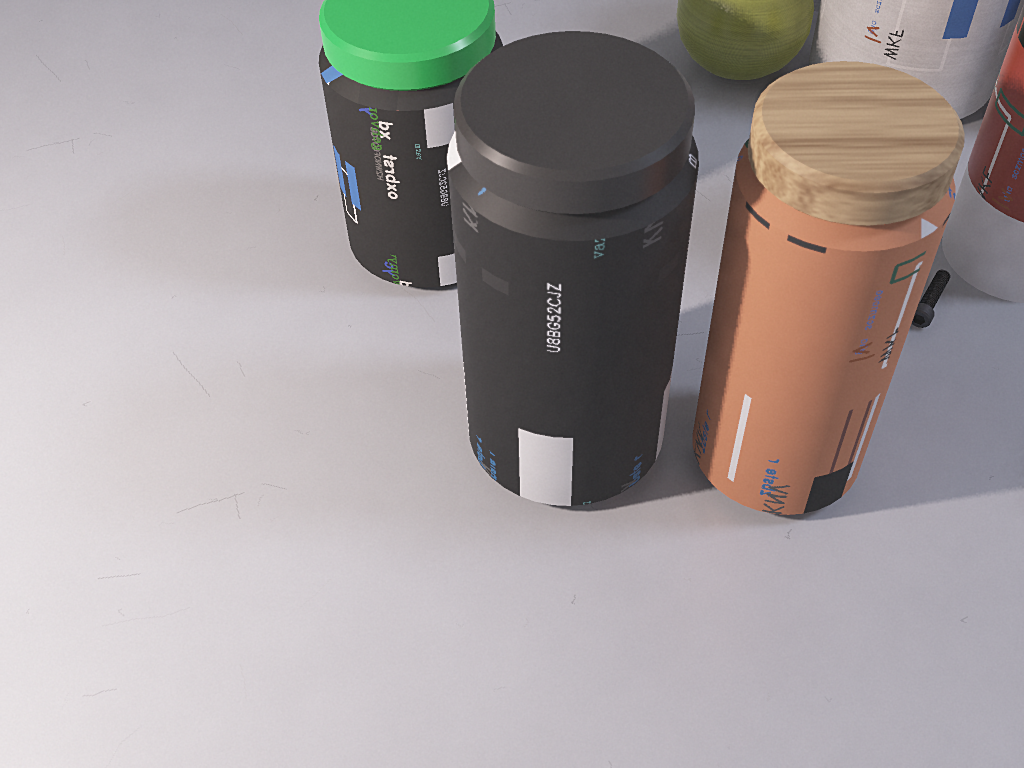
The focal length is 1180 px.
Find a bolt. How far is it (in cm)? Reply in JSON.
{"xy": [930, 299], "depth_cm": 46.7}
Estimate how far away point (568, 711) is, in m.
0.367
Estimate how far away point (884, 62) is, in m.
0.520
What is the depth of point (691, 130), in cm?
31.7
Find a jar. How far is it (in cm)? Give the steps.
Location: (820, 278)
Endpoints: (722, 253), (912, 319)
Apparent size = sqrt((912 - 722)^2 + (319 - 253)^2) = 201 px
Real size: about 5.8 cm
Distance from the camera = focal length * real size / apparent size = 1180 * 5.8 / 201 = 34.0 cm
